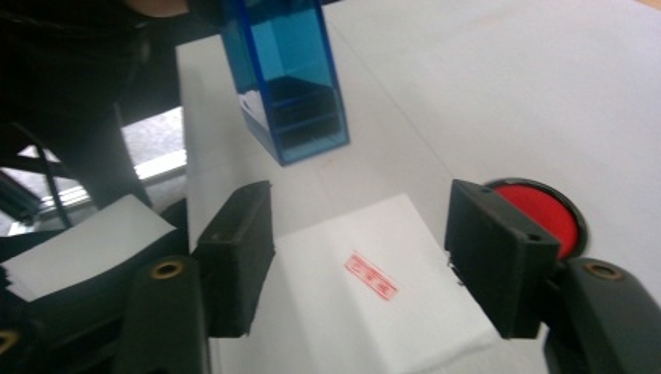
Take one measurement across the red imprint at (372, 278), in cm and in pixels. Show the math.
Actual size ≈ 3.6 cm
Edges: (349, 258), (393, 295)
Size in pixels = √((393 − 349)² + (295 − 258)²) = 57 px
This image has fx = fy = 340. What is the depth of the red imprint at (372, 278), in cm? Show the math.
Depth = focal length × actual size ÷ size in pixels = 340 × 3.6 ÷ 57 = 21.5 cm
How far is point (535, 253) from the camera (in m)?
0.068
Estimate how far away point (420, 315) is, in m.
0.192
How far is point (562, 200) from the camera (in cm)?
21.0
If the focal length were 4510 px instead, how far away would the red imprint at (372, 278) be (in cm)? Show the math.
Depth = focal length × actual size ÷ size in pixels = 4510 × 3.6 ÷ 57 = 284.8 cm
